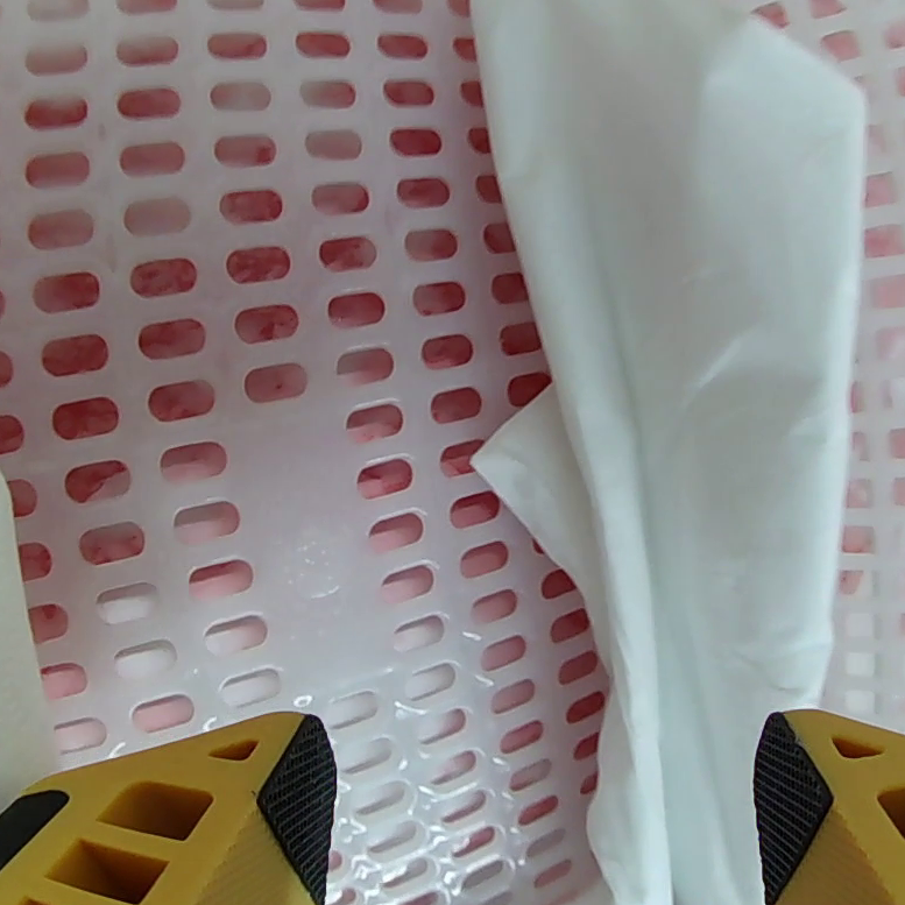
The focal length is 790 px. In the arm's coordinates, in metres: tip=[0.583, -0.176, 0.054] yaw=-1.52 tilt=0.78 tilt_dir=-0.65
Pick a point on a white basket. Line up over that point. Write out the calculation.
White basket: at (170, 7)
Going straight down, the gripper lands at: (368, 651)
Error right in the picture: about -0.041 m
Error up in the picture: about 0.106 m
Picture right, in the arm's axes = (cos(yaw), sin(yaw)) = (cos(-1.52), sin(-1.52)) = (0.051, -0.999)
Picture up, in the arm's axes = (-sin(yaw), cos(yaw)) = (0.999, 0.051)
Move = error right * picture right + error up * picture up = -0.041 * (0.051, -0.999) + 0.106 * (0.999, 0.051) = (0.104, 0.046) m
Target = tip + move = (0.583, -0.176) + (0.104, 0.046) = (0.687, -0.130) m
Length of the move = sqrt(0.104^2 + 0.046^2) = 0.114 m
Lined up before the move (within 0.02 m)? 0.114 >= 0.02, so no
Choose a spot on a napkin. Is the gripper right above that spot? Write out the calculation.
Napkin: at (678, 156)
Going straight down, the gripper lands at: (368, 651)
Error right in the picture: about 0.032 m
Error up in the picture: about 0.079 m
Picture right, in the arm's axes = (cos(yaw), sin(yaw)) = (cos(-1.52), sin(-1.52)) = (0.051, -0.999)
Picture up, in the arm's axes = (-sin(yaw), cos(yaw)) = (0.999, 0.051)
Move = error right * picture right + error up * picture up = 0.032 * (0.051, -0.999) + 0.079 * (0.999, 0.051) = (0.081, -0.028) m
Target = tip + move = (0.583, -0.176) + (0.081, -0.028) = (0.664, -0.204) m
Length of the move = sqrt(0.081^2 + (-0.028)^2) = 0.086 m
Lined up (within 0.02 m)? 0.086 >= 0.02, so no
